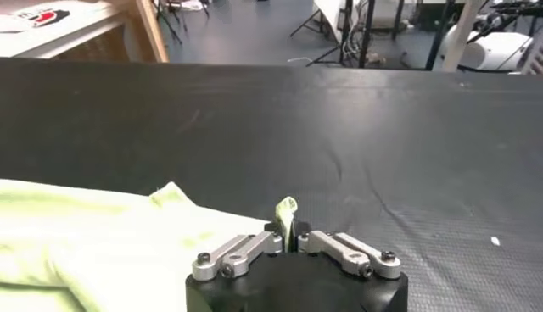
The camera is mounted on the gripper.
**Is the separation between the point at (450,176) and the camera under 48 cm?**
yes

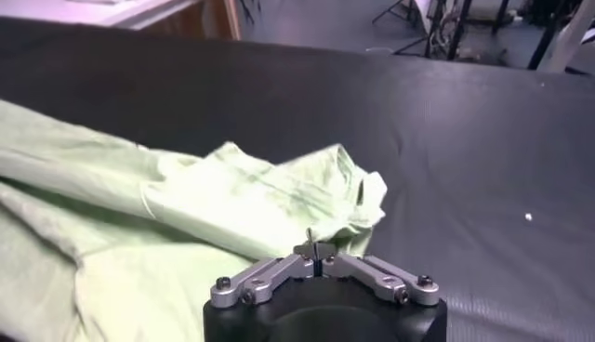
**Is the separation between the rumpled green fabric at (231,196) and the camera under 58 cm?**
yes

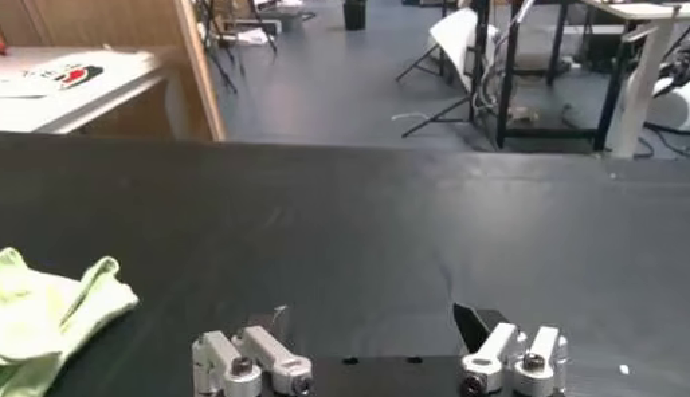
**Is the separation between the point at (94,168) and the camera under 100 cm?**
yes

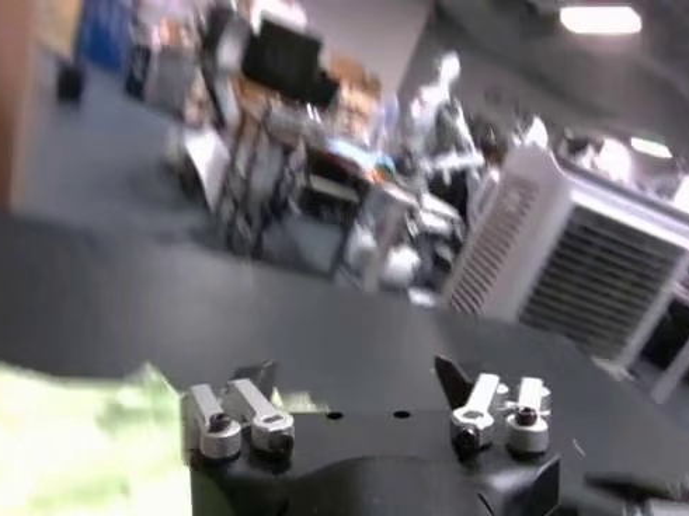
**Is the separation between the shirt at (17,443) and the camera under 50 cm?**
yes

